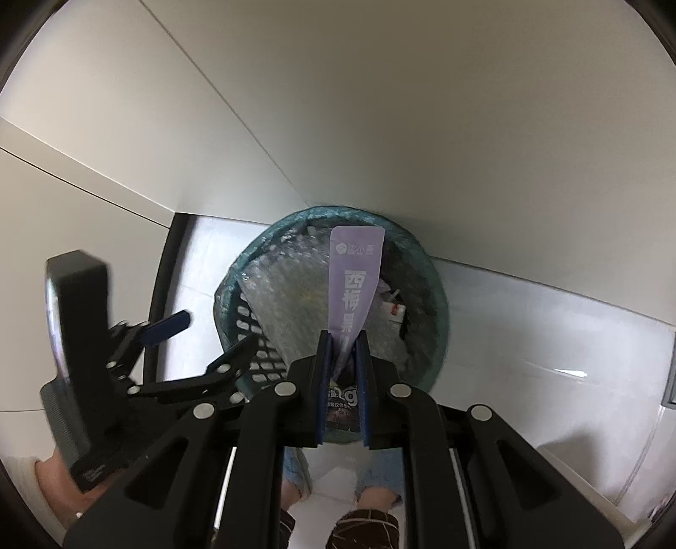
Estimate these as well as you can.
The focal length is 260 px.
How far off is the surface at <189, 100> from the surface at <164, 158>?
around 15.9 centimeters
Please tell me the depth of the surface at <142, 248> as seen from the camera.
around 50.2 centimeters
What's the camera depth reading for the surface at <164, 158>?
around 26.0 centimeters
which one closer to camera, the surface at <189, 100> or the surface at <476, 272>?
the surface at <189, 100>
